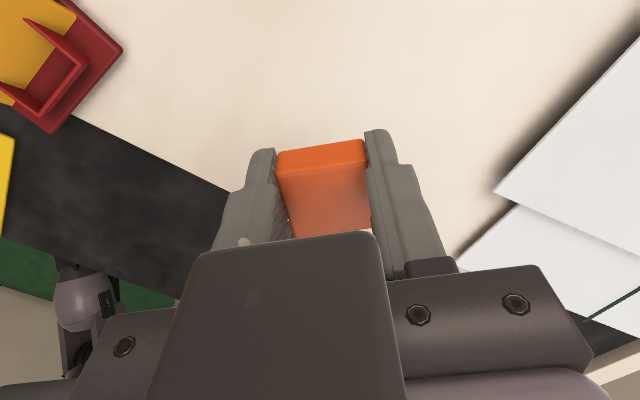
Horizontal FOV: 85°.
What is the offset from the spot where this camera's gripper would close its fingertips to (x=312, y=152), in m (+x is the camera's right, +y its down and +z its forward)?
(-0.005, -0.004, -0.012)

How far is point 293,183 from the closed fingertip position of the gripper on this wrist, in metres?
0.02

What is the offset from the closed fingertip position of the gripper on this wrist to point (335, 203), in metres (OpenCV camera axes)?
(0.005, 0.017, -0.009)

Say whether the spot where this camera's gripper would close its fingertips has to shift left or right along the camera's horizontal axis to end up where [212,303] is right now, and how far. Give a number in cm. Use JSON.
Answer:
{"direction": "left", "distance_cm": 1.7}

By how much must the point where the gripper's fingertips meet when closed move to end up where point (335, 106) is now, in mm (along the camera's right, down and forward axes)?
(10, -55, 107)

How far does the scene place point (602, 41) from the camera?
235mm

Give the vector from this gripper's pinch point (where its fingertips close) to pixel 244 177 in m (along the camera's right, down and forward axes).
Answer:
(-0.068, -0.004, 0.147)

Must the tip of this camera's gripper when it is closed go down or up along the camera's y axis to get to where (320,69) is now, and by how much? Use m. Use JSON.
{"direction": "up", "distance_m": 0.077}

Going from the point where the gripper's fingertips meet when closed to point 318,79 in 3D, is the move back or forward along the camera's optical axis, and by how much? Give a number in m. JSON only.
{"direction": "forward", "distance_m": 0.094}

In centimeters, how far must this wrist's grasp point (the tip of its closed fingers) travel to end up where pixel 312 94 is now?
11.9

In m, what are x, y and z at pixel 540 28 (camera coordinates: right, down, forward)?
(0.146, -0.113, 0.230)

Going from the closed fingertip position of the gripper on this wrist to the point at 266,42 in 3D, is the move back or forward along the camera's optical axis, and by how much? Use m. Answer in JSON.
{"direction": "forward", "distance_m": 0.079}

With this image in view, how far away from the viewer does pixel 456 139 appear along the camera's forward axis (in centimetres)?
28.1

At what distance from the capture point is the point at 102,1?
0.22 meters

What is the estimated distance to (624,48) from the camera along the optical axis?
23.8 centimetres

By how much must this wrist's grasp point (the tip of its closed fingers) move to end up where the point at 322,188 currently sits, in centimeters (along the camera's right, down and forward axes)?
(-0.1, 1.1, -1.4)

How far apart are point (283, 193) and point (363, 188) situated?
3.3cm

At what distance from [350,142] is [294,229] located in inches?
1.81

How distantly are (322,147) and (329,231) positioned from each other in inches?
1.50

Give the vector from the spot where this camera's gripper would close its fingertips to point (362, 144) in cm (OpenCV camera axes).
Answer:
(1.6, -0.7, -1.4)
